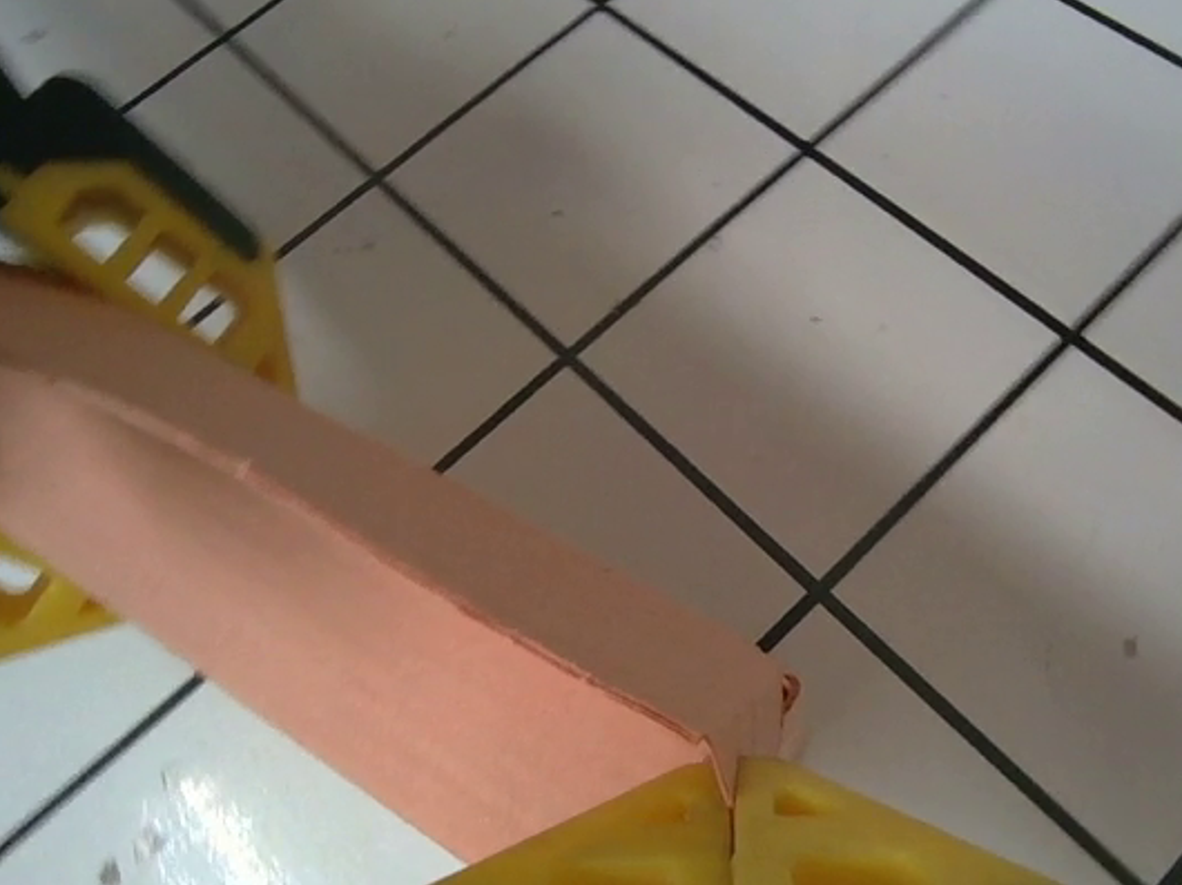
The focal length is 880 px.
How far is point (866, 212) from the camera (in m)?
0.263
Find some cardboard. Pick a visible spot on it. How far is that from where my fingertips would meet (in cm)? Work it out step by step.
Where the fingertips would meet: pixel (730, 813), depth ≈ 9.3 cm
Cardboard: pixel (471, 667), depth ≈ 11.1 cm
Ahead = object depth - fingertip depth = 11.1 - 9.3 = 1.8 cm
Right of the fingertips ≈ -3.2 cm
Down from the fingertips ≈ -1.2 cm
Distance = √(ahead² + right² + down²) = √(1.8² + (-3.2)² + (-1.2)²) = 3.9 cm
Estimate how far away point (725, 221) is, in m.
0.268
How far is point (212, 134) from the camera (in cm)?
30.5
